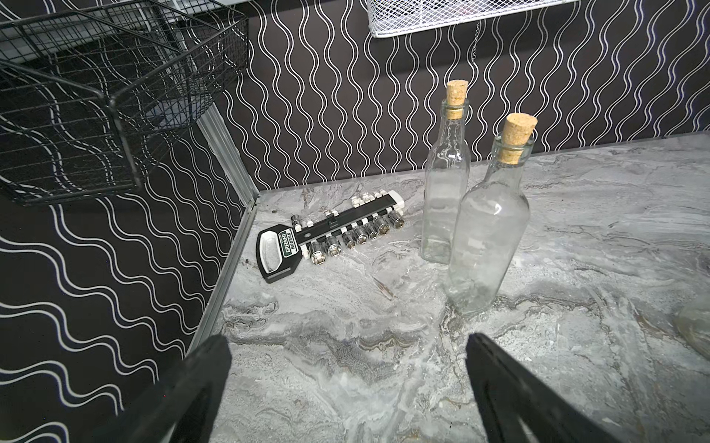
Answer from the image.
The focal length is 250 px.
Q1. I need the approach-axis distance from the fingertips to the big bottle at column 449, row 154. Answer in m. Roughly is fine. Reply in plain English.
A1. Approx. 0.24 m.

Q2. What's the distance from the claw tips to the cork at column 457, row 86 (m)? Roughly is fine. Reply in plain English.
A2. 0.27 m, roughly.

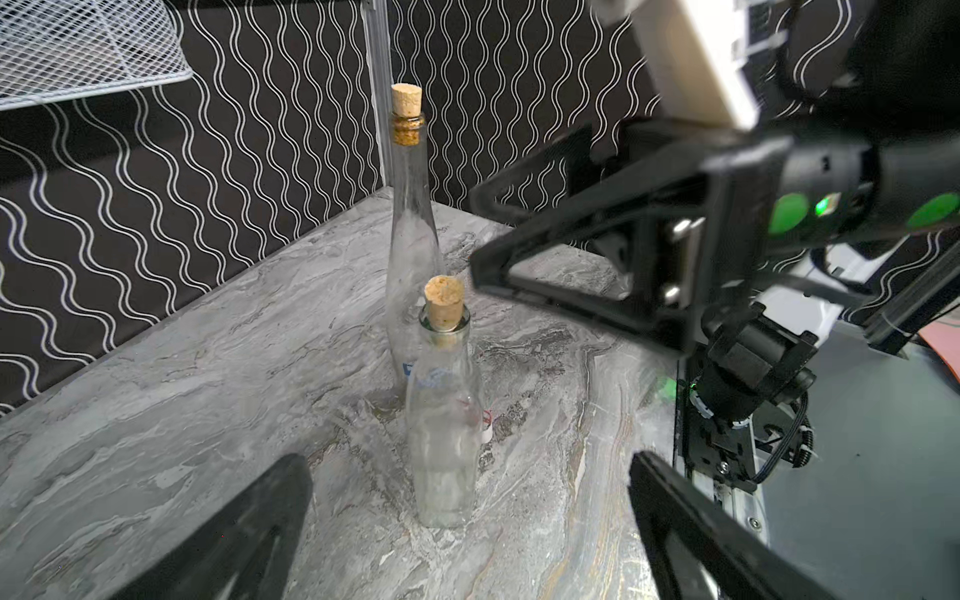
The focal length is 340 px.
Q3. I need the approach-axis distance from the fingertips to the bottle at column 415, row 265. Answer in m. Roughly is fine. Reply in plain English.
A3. Approx. 0.22 m.

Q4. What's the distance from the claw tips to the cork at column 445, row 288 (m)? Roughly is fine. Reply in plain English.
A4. 0.10 m, roughly.

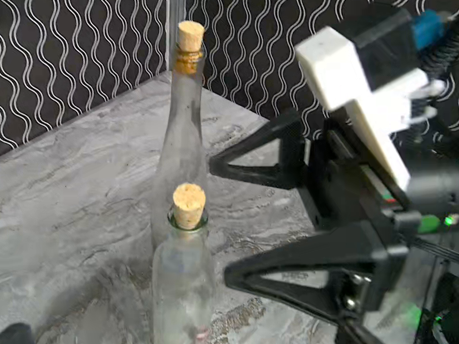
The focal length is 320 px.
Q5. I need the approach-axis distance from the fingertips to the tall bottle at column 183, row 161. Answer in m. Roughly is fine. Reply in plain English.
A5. Approx. 0.24 m.

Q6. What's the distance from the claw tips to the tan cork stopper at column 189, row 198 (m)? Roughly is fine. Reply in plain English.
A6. 0.12 m, roughly.

